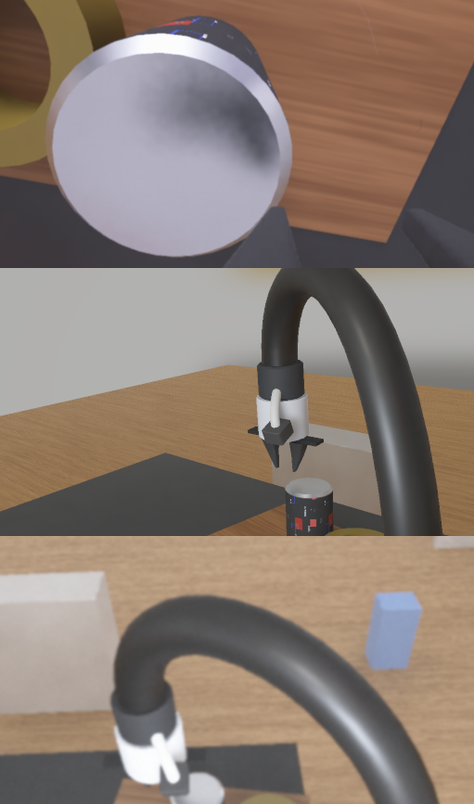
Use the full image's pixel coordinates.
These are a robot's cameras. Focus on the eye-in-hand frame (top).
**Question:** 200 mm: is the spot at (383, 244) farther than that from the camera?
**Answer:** Yes.

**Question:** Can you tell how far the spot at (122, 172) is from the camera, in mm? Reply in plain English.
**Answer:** The spot at (122, 172) appears at a camera distance of 97 mm.

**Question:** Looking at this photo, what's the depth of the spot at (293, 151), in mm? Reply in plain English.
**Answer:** Relative to the camera, the spot at (293, 151) sits at a depth of 217 mm.

